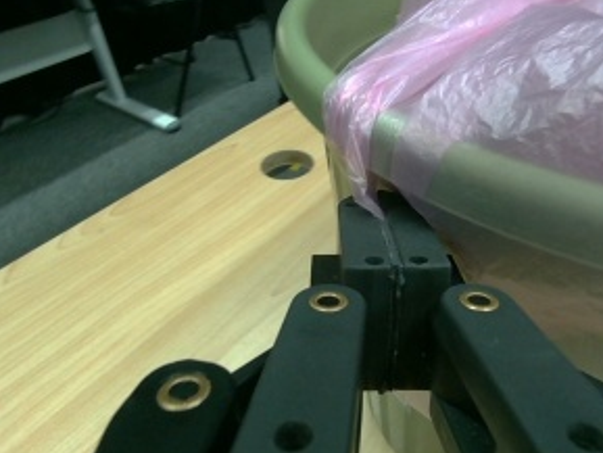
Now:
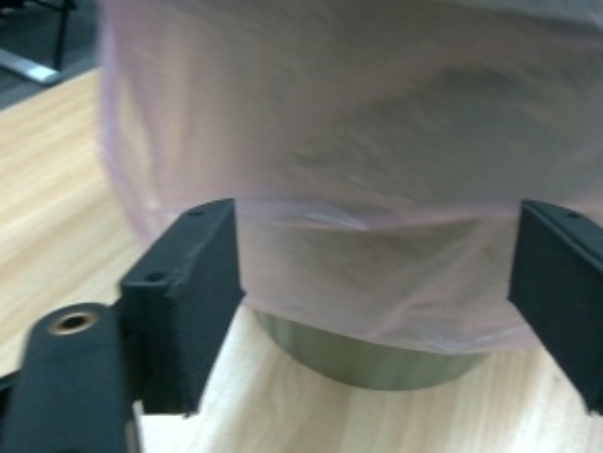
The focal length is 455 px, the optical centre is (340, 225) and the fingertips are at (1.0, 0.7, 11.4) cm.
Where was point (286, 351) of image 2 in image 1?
out of view
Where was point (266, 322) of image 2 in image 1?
[381, 425]
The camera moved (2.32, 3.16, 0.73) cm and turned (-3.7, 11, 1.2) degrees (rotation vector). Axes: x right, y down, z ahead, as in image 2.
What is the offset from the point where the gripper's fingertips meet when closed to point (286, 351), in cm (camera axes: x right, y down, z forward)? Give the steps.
In image 1: out of view, so can't triangulate
Depth by eye ≈ 23.3 cm
Right of the camera = (x − centre x) × depth / focal length = (286 − 340) × 23.3 / 455 = -2.8 cm
Down from the camera = (y − centre y) × depth / focal length = (351 − 225) × 23.3 / 455 = 6.5 cm
From the fingertips = (right, down, depth) − fingertips = (-2.8, 6.5, 23.3) − (1.0, 0.7, 11.4) = (-3.8, 5.8, 11.9) cm
Between the fingers? no
